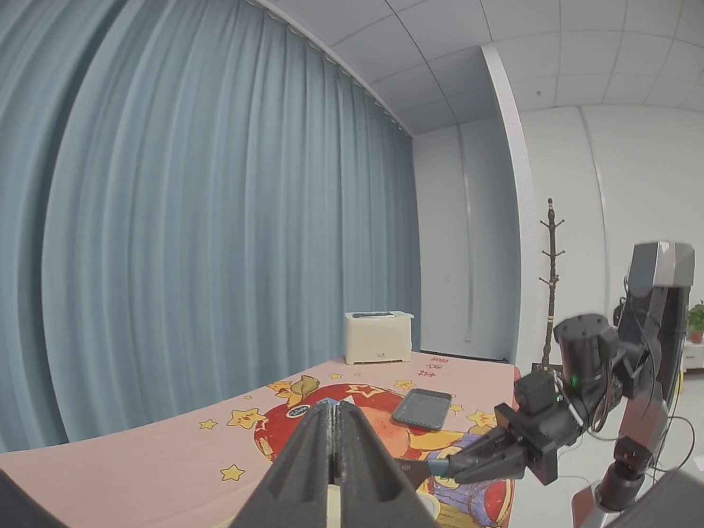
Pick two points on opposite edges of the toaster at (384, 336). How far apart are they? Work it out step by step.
True size ≈ 22.0 cm
Edge pixels: (345, 338), (410, 336)
Size in pixels = √((410 − 345)² + (338 − 336)²) = 65 px
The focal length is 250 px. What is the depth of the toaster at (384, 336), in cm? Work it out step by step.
Depth = focal length × true size / size in pixels = 250 × 22.0 / 65 = 84.6 cm
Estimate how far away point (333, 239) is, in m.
1.659
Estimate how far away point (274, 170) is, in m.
1.269
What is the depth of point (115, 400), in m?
0.661
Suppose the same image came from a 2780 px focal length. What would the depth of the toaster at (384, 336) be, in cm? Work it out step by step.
Depth = focal length × true size / size in pixels = 2780 × 22.0 / 65 = 940.9 cm
